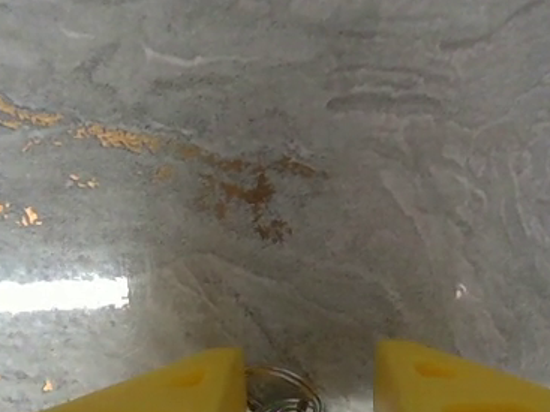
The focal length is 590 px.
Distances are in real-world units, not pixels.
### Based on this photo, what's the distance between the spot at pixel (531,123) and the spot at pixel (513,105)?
4 mm

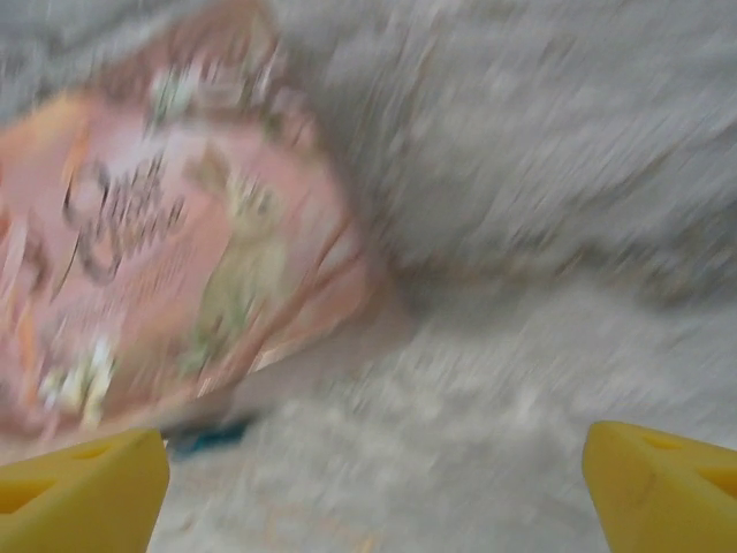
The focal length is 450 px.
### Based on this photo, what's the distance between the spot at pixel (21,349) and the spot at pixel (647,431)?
228 mm

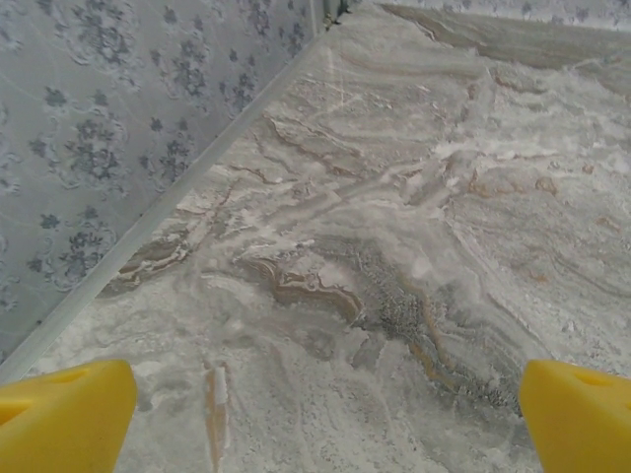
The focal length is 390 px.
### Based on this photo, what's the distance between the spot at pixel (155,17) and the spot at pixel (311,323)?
265 mm

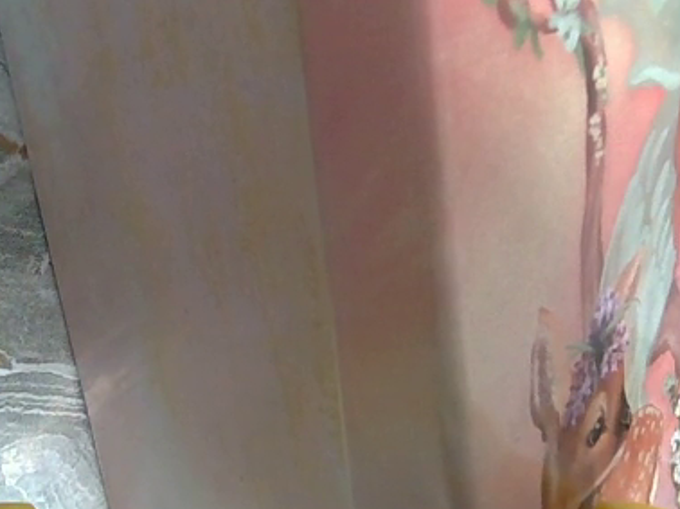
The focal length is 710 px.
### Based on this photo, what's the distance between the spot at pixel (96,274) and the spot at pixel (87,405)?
33 mm

